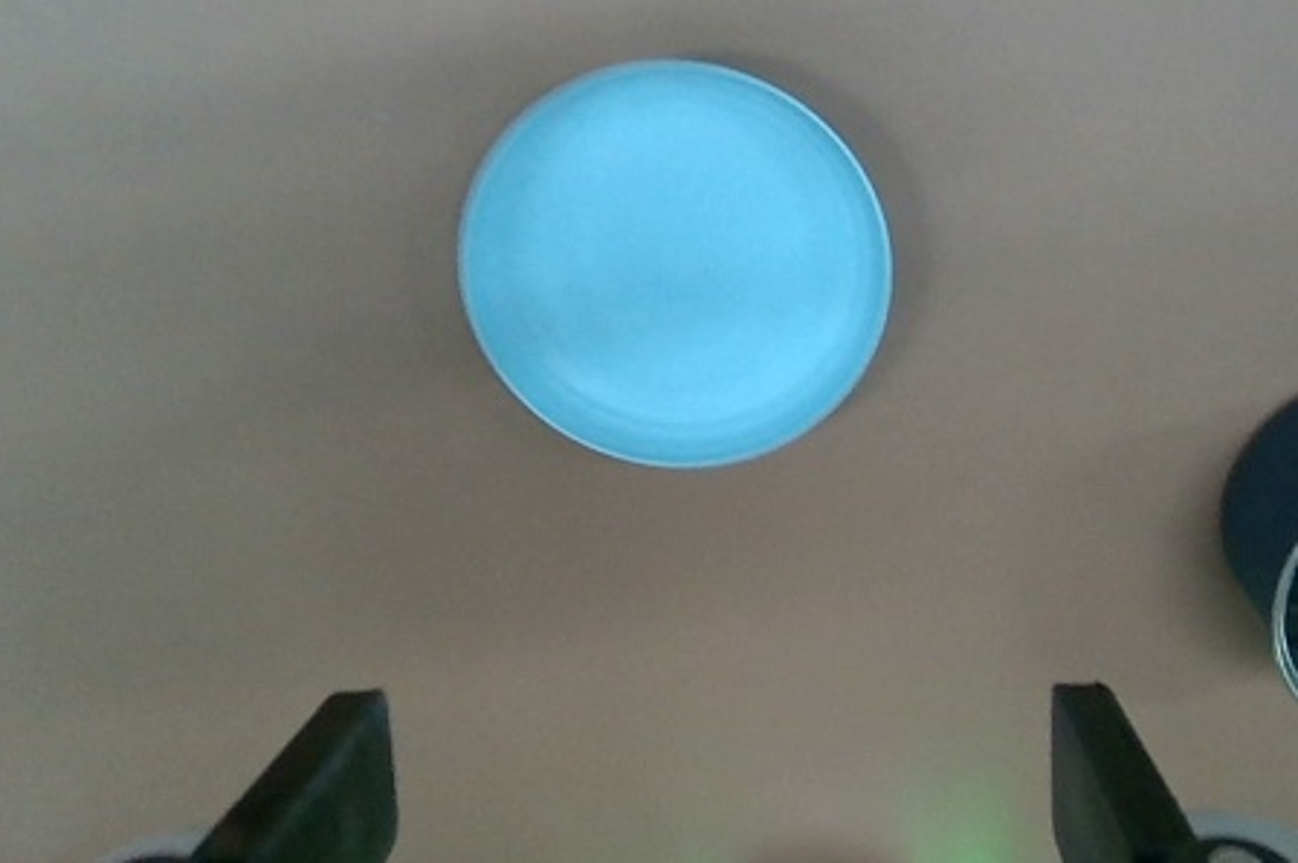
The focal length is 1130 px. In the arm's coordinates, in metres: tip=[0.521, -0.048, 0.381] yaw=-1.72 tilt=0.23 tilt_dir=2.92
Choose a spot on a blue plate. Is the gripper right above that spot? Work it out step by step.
Blue plate: pixel (673, 244)
Where the gripper would land: (781, 147)
Offset right in the picture ≈ -0.053 m
Offset up in the picture ≈ -0.046 m
Picture right, in the arm's axes = (cos(yaw), sin(yaw)) = (cos(-1.72), sin(-1.72)) = (-0.149, -0.989)
Picture up, in the arm's axes = (-sin(yaw), cos(yaw)) = (0.989, -0.149)
Move = offset right * picture right + offset up * picture up = -0.053 * (-0.149, -0.989) + (-0.046) * (0.989, -0.149) = (-0.038, 0.059) m
Goal = tip + move = (0.521, -0.048) + (-0.038, 0.059) = (0.483, 0.011) m
Distance to move = sqrt((-0.038)^2 + 0.059^2) = 0.070 m
Lined up (within 0.02 m)? 0.070 >= 0.02, so no
